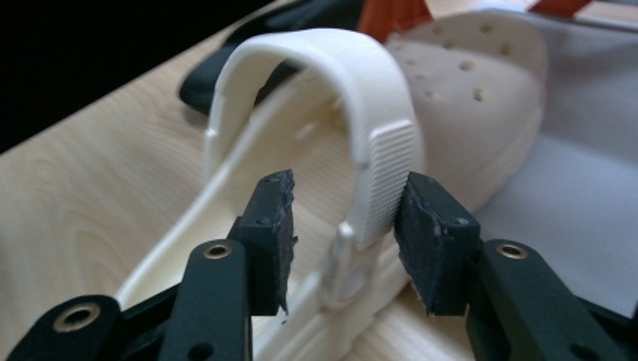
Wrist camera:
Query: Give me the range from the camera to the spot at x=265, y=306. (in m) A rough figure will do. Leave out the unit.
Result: 0.08
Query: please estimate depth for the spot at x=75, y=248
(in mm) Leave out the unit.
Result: 227
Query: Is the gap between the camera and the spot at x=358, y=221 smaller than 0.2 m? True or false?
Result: True.
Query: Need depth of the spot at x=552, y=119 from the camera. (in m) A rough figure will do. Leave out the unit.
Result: 0.22
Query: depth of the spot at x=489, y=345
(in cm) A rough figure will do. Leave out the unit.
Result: 6
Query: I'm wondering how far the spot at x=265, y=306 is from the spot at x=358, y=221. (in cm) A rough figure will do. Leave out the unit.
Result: 3
